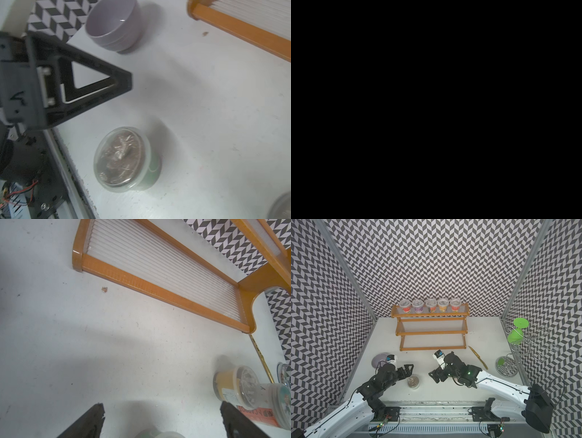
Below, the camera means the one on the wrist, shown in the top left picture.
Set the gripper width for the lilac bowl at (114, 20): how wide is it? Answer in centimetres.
10.5 centimetres
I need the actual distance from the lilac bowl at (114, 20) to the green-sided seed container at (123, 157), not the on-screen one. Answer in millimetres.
317 millimetres
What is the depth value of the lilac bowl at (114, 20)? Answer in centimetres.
41.4 centimetres
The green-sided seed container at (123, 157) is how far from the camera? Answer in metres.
0.239 metres
